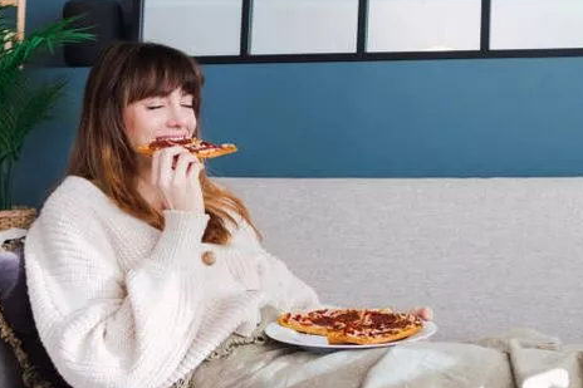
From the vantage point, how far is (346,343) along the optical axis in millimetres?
1713

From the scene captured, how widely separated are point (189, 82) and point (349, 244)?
594mm

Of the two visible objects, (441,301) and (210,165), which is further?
(210,165)

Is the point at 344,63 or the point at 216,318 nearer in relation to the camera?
the point at 216,318

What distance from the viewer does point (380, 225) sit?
7.80ft

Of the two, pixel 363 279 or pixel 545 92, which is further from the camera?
pixel 545 92

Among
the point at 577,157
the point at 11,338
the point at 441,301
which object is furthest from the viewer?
the point at 577,157

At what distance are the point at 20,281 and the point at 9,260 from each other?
5 cm

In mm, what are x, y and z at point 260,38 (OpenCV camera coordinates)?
(-101, -514, 3282)

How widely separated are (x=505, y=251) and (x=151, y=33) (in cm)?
160

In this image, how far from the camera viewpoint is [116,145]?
200 cm

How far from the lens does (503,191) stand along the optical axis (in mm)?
2346

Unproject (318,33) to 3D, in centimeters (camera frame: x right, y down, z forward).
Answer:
(9, -52, 321)

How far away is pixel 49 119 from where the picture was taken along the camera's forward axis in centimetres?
336

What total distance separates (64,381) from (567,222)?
119 centimetres

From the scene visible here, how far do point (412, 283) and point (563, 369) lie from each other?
769 millimetres

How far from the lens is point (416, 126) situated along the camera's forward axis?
301 centimetres

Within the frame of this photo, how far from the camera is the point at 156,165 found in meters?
1.90

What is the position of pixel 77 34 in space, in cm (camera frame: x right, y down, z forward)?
(-67, -50, 314)

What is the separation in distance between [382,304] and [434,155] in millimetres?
814

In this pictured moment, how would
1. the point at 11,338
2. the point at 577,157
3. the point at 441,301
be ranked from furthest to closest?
the point at 577,157 → the point at 441,301 → the point at 11,338

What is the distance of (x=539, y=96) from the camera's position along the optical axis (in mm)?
2882

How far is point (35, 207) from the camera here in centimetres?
348
